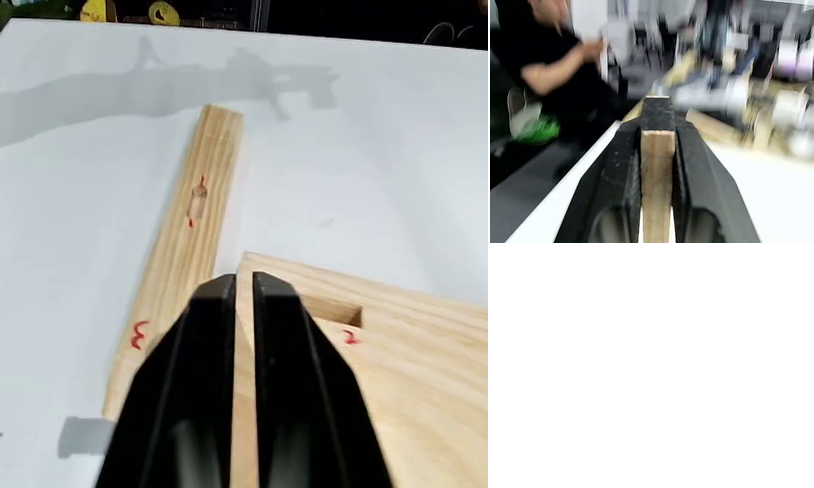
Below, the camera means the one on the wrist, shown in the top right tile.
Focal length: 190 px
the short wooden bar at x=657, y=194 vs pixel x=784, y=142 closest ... The short wooden bar at x=657, y=194
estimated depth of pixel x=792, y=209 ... 0.325 meters
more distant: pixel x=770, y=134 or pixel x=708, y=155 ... Pixel x=770, y=134
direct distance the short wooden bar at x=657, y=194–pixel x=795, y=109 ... 0.615 meters
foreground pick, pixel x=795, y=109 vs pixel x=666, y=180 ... Pixel x=666, y=180
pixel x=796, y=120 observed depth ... 0.533 meters
